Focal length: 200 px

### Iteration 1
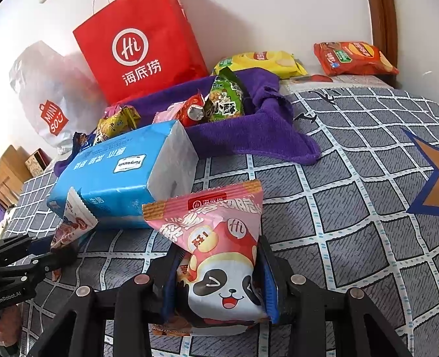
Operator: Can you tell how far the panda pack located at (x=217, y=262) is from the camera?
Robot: It's 82 mm away.
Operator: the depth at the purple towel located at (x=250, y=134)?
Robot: Somewhere near 184 mm.

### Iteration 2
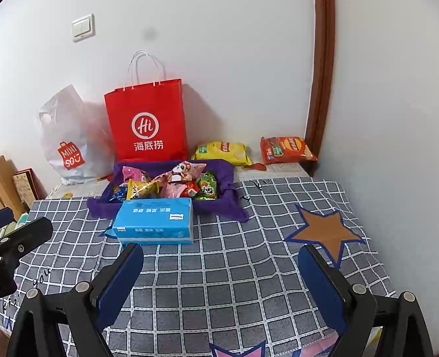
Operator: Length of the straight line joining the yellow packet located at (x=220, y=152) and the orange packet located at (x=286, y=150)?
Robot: I get 229 mm.
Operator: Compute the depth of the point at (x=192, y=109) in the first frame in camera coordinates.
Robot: It's roughly 227 mm from the lens.
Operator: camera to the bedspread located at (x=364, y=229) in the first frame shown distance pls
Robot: Depth: 105 mm.
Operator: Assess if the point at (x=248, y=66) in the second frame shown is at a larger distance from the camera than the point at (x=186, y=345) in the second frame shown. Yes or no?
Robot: yes
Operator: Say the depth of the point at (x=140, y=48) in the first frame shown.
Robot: Depth: 318 mm.
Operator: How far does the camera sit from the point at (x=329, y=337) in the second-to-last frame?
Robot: It's roughly 72 mm from the lens.
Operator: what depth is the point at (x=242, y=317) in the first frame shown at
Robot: Looks like 70 mm.
